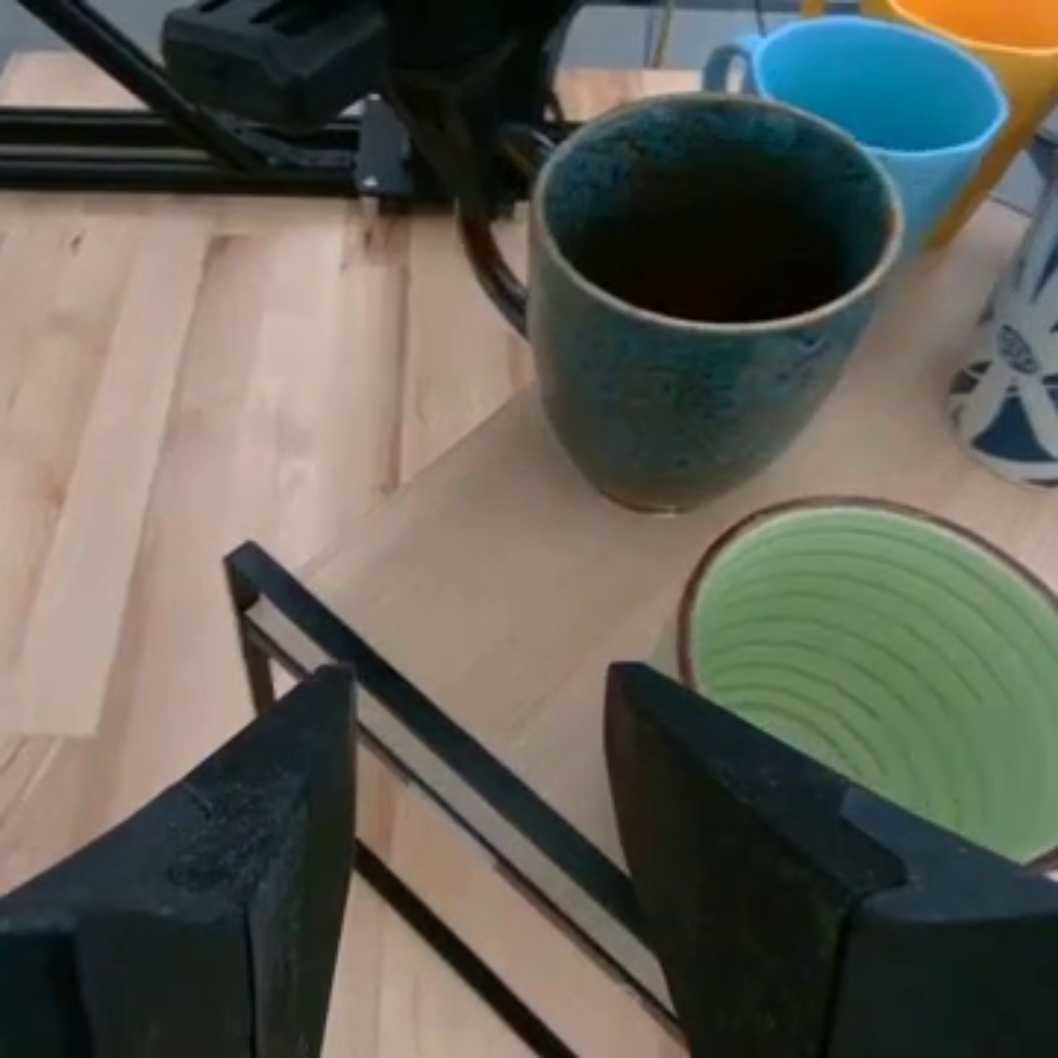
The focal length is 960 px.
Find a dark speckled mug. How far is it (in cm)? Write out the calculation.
Pixel: (718, 221)
Endpoints: (706, 497), (720, 95)
Span in pixels = √((720 − 706)² + (497 − 95)²) = 402 px
Real span ≈ 12.4 cm
Depth = focal length × real span ÷ span in pixels = 960 × 12.4 ÷ 402 = 29.6 cm
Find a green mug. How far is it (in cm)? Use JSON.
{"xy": [868, 630], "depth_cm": 22.9}
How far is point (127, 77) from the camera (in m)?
0.612
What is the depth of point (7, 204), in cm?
67.1
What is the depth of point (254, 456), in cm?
54.6
